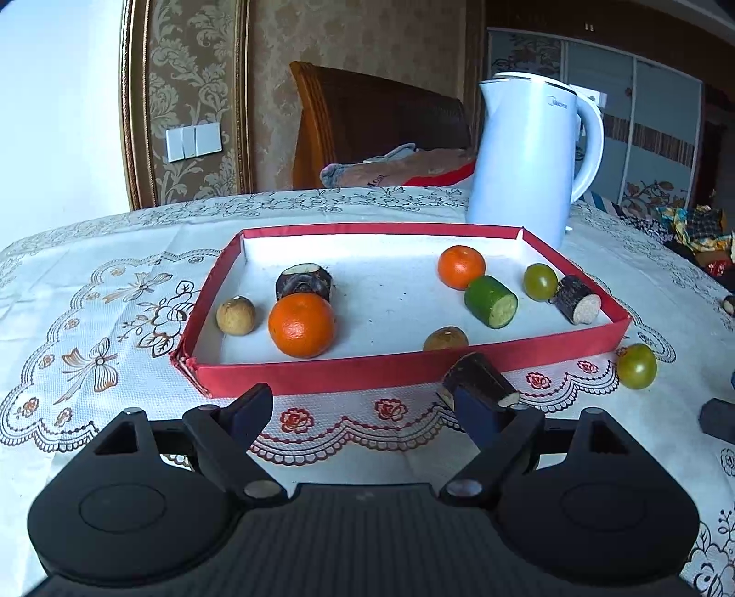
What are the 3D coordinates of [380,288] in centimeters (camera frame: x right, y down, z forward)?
(1.5, -1.5, 29.8)

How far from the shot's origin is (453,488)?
6.0 centimetres

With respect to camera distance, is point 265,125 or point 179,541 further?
point 265,125

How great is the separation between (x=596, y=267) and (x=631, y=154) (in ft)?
10.83

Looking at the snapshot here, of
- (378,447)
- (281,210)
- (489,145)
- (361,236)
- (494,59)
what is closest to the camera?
(378,447)

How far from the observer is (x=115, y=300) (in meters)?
0.27

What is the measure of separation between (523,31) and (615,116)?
125.0 cm

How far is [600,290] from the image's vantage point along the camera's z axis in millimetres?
251

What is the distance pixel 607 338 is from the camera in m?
0.22

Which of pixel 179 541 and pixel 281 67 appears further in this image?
pixel 281 67

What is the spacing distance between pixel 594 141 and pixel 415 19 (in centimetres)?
181.6

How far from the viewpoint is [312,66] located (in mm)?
1031

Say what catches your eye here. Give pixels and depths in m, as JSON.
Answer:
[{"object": "dark stub", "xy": [578, 300], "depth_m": 0.248}, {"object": "white kettle", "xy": [528, 156], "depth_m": 0.367}, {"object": "big orange", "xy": [302, 325], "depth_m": 0.201}, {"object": "red tray", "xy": [414, 370], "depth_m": 0.191}, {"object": "green cut cylinder", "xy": [490, 301], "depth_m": 0.239}, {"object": "small tan fruit", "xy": [235, 315], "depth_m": 0.220}]

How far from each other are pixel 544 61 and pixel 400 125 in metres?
2.43

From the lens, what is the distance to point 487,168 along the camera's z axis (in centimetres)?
41.0

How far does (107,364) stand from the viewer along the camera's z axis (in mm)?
197

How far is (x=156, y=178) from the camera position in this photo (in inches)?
28.98

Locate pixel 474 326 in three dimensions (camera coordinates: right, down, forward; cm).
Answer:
(8.5, 1.6, 25.6)
